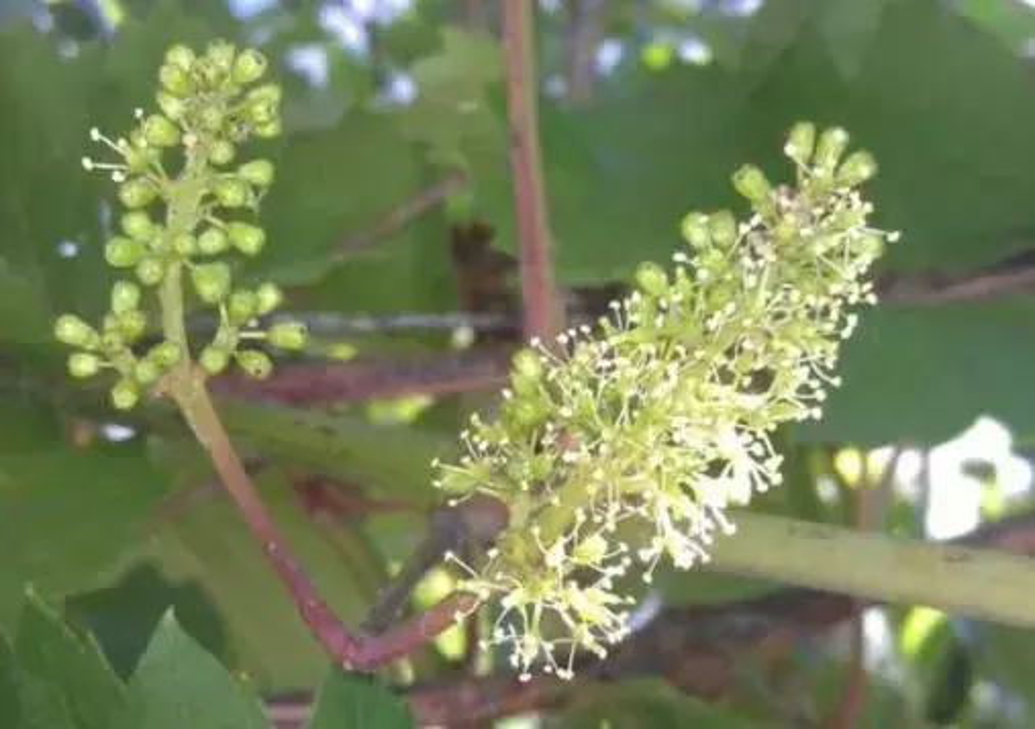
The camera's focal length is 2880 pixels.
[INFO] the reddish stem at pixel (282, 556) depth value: 25 centimeters.
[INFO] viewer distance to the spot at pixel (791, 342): 23 centimeters.
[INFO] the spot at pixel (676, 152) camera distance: 33 centimeters.
